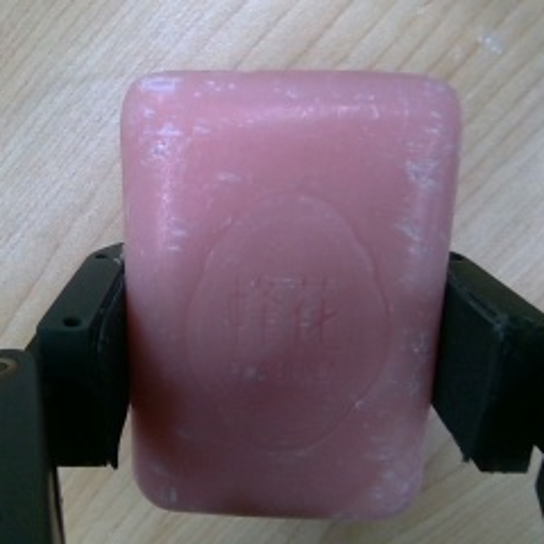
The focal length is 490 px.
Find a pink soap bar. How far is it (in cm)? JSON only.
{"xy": [291, 164], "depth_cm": 7.0}
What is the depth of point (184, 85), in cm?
7.0
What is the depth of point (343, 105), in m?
0.068
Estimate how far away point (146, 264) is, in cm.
7.6
